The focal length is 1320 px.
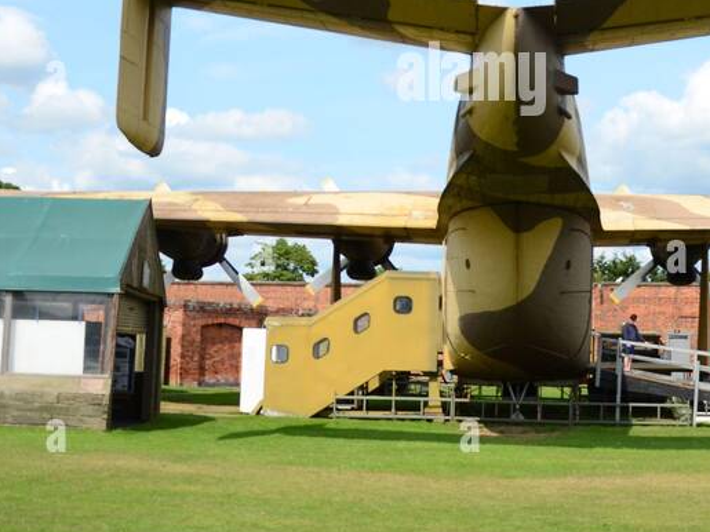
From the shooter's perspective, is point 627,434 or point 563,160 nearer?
point 563,160

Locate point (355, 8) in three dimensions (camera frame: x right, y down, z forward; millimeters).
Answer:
(-2, -3258, 16633)

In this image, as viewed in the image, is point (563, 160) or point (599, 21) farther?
point (563, 160)

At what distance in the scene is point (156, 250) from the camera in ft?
96.6

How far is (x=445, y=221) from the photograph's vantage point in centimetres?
2390

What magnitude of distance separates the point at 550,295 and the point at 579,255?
966 mm

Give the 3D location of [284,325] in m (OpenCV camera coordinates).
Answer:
(-1.50, 1.27, 29.24)

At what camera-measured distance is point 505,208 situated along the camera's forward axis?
22213 millimetres

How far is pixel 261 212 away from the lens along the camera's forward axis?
112 ft

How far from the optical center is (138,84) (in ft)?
54.6

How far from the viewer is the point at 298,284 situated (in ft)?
196

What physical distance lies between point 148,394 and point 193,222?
594 cm

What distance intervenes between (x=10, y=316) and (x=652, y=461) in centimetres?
1242

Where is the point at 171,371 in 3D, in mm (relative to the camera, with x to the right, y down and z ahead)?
(-7612, 4342, 57127)

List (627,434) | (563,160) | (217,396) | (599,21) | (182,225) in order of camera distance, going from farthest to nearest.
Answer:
1. (217,396)
2. (182,225)
3. (627,434)
4. (563,160)
5. (599,21)

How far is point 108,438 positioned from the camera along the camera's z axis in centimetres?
2371

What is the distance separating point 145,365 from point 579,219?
10.9 meters

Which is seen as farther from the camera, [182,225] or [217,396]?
[217,396]

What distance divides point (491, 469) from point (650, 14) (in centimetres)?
730

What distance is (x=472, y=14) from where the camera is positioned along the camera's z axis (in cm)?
1758

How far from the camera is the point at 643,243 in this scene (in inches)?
1297

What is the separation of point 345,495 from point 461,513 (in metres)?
1.93

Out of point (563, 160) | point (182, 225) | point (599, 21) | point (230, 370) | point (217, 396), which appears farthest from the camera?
point (230, 370)
